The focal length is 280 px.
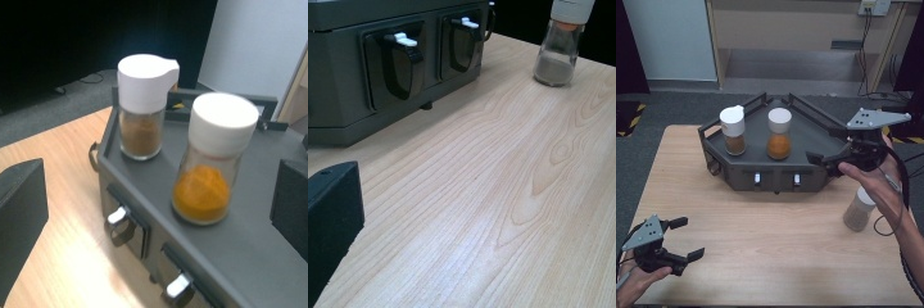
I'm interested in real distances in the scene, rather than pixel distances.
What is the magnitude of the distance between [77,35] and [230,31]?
98.6 cm

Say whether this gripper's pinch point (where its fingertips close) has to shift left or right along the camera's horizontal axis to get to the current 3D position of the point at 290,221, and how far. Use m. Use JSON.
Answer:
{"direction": "right", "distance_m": 0.044}

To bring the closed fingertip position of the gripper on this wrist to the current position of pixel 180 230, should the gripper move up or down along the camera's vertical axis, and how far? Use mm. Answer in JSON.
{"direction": "down", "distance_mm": 77}

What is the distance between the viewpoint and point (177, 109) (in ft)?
1.54

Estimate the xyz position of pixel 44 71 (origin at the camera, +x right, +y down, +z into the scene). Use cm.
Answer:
(-72.0, -54.2, 178.2)

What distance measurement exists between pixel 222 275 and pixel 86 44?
1.95m

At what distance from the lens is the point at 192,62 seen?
2.06 metres

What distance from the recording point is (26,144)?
1.951ft

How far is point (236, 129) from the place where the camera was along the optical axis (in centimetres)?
22.8

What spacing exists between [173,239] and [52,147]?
407 mm

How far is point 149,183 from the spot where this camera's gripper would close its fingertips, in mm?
246

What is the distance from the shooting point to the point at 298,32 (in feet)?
4.78

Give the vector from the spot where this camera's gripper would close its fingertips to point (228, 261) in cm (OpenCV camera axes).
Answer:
(7.4, 10.1, 17.2)

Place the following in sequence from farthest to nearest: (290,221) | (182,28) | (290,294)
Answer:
1. (182,28)
2. (290,294)
3. (290,221)

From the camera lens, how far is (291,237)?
0.10m

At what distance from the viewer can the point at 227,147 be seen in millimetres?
241

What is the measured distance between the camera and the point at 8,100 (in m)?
1.70

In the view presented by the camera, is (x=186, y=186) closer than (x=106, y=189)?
Yes

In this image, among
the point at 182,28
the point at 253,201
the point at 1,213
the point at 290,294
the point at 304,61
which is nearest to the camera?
the point at 1,213

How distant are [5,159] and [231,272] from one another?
48.1 cm

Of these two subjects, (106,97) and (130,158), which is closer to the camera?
(130,158)

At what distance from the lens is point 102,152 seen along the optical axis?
14.57 inches

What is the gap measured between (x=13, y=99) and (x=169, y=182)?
1.70 metres

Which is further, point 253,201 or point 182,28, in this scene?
point 182,28

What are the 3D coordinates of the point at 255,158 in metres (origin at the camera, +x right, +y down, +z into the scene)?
(0.144, 0.006, 0.407)

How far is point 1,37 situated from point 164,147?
1523 mm

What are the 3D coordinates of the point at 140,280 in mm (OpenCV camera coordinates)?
(-19, 176, 388)
